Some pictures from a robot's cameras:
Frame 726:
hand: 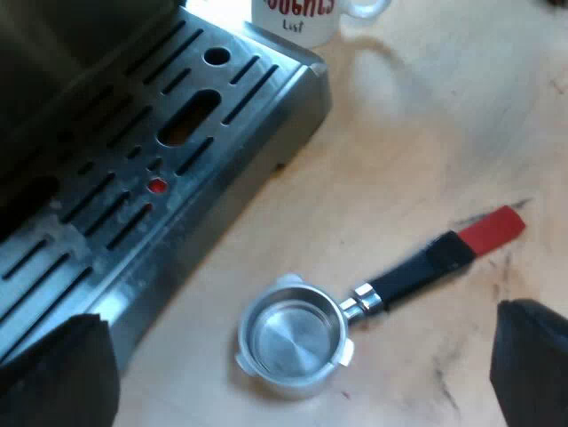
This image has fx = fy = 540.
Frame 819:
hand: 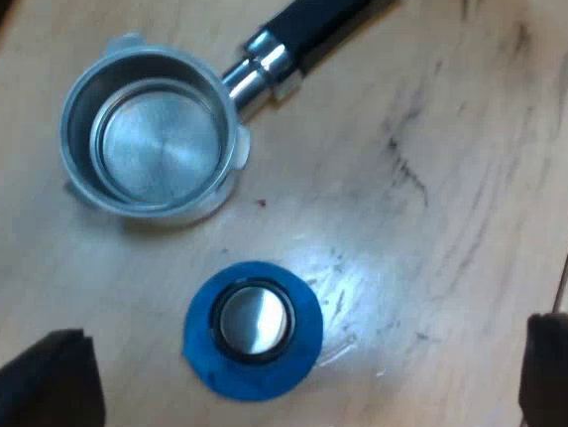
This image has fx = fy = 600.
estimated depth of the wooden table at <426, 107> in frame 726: 44.7 cm.
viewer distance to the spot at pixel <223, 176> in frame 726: 32.7 cm.
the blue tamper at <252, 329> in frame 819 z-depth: 15.5 cm.
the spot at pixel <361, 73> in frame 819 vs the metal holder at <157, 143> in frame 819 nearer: The metal holder at <157, 143> in frame 819.
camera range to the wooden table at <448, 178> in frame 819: 24.4 cm.
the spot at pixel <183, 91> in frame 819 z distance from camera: 21.5 cm.
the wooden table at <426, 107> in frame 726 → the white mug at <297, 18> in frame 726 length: 12.9 cm.
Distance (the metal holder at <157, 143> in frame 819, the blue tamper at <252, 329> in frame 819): 9.2 cm.
